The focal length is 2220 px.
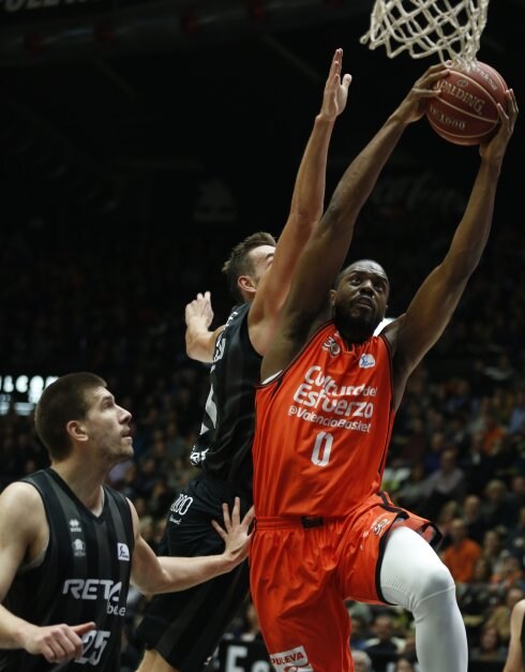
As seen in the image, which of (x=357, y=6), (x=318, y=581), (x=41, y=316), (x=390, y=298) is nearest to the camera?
(x=318, y=581)

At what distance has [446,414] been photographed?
28.2m

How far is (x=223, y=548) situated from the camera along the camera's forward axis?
9959mm

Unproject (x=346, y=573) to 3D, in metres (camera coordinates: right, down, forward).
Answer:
(0.33, 0.92, 8.62)

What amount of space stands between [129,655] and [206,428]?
9.05m

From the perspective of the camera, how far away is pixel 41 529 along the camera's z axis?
312 inches

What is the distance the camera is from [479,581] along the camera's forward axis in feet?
67.1

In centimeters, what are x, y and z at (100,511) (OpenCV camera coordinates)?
(-62, 67, 850)

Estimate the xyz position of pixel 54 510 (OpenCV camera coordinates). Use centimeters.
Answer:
(-76, 64, 807)

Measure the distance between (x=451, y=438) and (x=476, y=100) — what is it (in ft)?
57.9

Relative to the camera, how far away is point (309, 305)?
9.03 meters

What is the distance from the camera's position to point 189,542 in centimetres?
1014

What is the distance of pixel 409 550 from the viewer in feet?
27.2

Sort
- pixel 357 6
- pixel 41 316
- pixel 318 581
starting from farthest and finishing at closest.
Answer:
pixel 41 316, pixel 357 6, pixel 318 581

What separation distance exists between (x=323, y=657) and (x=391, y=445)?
1951 centimetres

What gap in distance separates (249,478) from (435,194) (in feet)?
102

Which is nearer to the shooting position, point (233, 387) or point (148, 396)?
point (233, 387)

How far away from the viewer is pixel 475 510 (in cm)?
2247

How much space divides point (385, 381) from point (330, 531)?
71 centimetres

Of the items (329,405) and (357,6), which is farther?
(357,6)

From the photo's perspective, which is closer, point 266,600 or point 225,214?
point 266,600

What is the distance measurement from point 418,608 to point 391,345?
1.47m

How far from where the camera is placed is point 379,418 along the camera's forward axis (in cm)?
896
